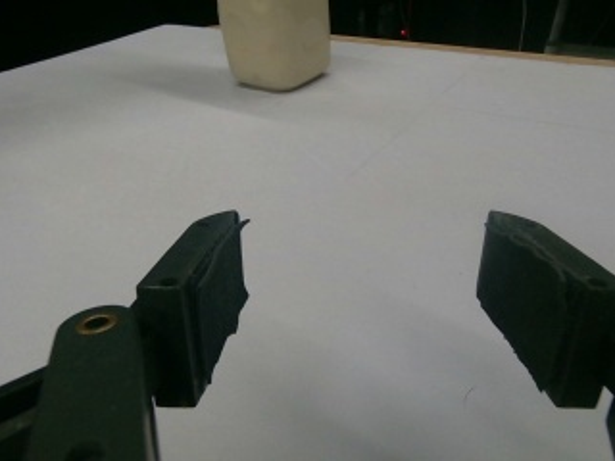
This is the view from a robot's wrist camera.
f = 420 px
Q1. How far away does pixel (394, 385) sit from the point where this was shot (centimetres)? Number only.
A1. 14.3

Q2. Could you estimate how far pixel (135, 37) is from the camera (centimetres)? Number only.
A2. 61.1

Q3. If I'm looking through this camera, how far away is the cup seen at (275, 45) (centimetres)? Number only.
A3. 35.1

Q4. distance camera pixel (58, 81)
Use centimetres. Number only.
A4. 46.8

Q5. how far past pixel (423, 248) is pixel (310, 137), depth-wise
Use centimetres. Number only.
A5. 10.7

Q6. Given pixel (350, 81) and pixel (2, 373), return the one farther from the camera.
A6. pixel (350, 81)

